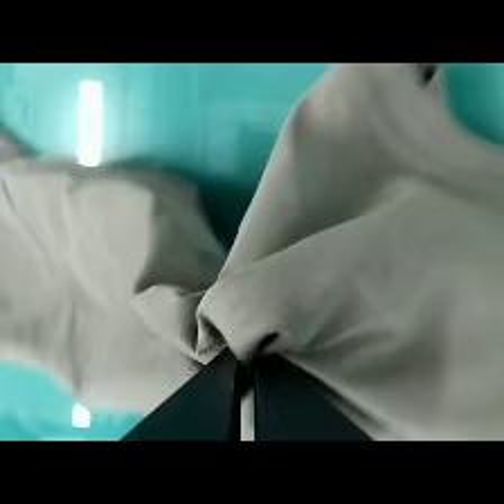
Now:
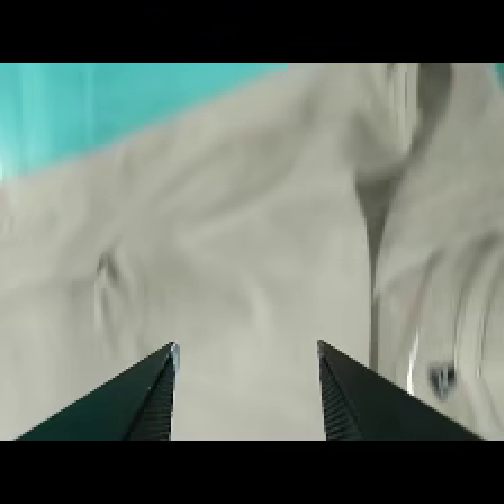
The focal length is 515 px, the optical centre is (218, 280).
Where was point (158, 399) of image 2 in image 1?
on the gripper
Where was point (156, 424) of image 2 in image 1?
on the gripper
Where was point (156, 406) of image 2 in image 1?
on the gripper
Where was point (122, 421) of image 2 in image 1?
on the gripper
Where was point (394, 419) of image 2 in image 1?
on the gripper
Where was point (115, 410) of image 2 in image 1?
on the gripper
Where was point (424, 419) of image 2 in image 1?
on the gripper
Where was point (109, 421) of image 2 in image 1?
on the gripper
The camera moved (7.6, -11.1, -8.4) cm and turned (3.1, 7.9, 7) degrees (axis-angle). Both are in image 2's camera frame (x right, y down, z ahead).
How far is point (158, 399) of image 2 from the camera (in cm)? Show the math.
Match in image 1: it moves with the camera, so can't triangulate
Depth ≈ 13.9 cm
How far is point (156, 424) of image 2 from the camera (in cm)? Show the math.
Match in image 1: it moves with the camera, so can't triangulate
Depth ≈ 14.0 cm
